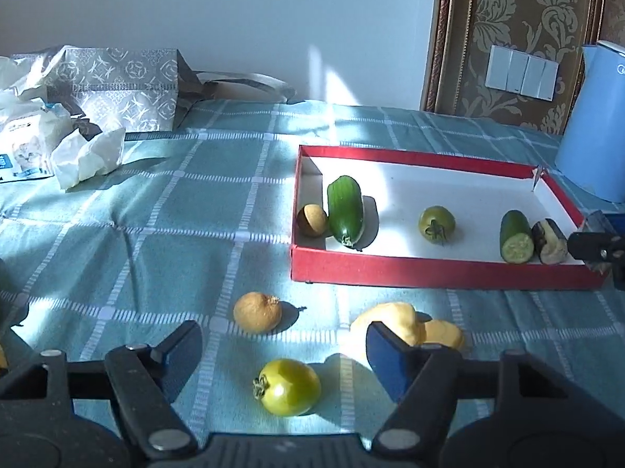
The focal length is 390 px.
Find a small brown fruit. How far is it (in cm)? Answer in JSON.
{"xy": [311, 220], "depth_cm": 33.0}
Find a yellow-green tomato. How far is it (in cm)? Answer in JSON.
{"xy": [288, 386], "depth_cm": 20.1}
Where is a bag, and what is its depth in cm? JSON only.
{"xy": [56, 121], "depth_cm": 42.5}
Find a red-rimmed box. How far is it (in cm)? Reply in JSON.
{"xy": [449, 270], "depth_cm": 28.1}
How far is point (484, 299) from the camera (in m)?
0.29
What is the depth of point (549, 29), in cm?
57.3
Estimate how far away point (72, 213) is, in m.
0.36
